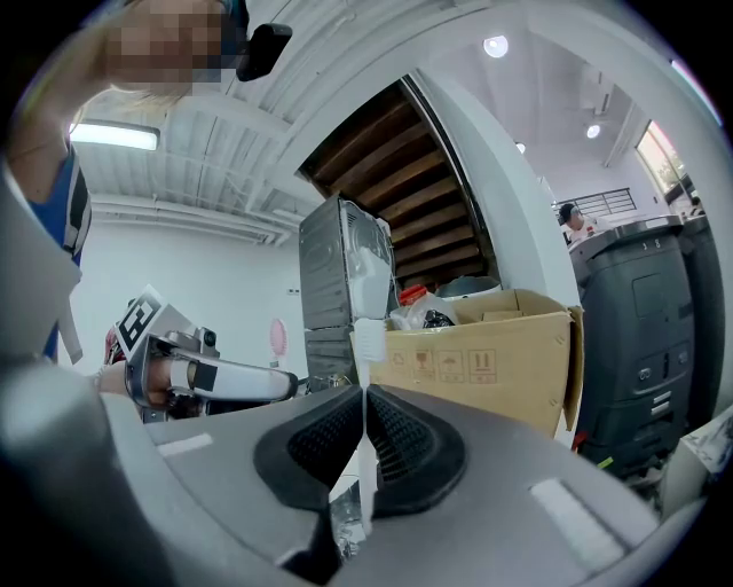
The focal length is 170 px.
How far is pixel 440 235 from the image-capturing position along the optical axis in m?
1.882

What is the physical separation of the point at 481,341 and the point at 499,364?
56 mm

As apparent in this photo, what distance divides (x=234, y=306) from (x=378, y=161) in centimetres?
247.0

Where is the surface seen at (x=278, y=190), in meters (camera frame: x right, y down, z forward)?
(-1.078, -1.310, 1.806)

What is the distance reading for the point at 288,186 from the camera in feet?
5.248

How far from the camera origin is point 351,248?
100.6 centimetres

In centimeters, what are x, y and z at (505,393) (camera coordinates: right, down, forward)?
(26.2, 18.2, 24.8)

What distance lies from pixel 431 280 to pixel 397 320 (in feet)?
6.339

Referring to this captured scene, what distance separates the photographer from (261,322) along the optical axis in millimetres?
2298

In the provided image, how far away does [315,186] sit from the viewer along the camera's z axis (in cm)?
166.0

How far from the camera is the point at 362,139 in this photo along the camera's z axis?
4.027 ft

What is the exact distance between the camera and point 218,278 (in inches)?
75.52

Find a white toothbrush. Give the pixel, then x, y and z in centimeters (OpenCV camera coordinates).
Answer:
(368, 341), at (0.1, 2.9, 11.4)

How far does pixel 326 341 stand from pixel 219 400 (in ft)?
3.199

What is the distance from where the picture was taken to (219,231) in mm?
1850

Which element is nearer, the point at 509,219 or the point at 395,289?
the point at 509,219

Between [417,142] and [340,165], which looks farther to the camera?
[340,165]

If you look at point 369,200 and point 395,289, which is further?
point 369,200
